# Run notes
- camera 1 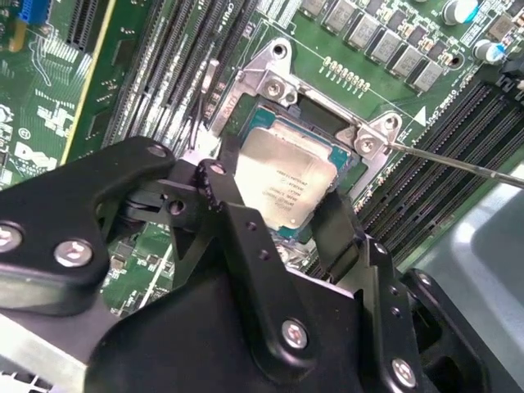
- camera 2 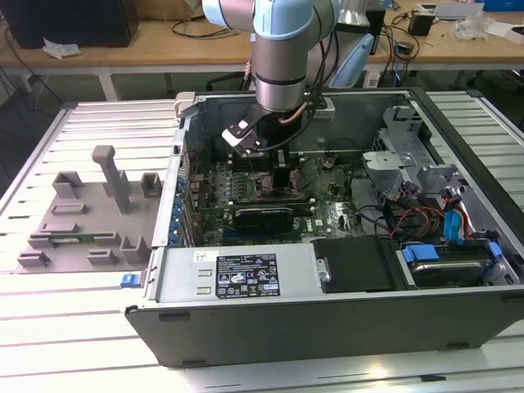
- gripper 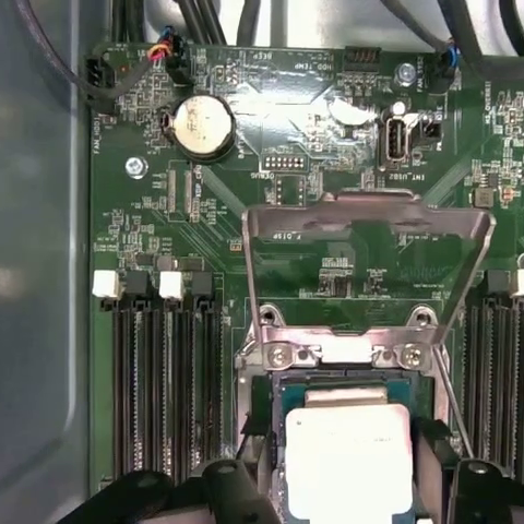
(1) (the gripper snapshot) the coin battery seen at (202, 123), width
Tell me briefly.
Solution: Something like 2.3 centimeters.
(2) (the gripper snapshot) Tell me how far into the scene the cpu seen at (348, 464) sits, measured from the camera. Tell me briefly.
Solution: Roughly 13.5 centimeters from the viewpoint.
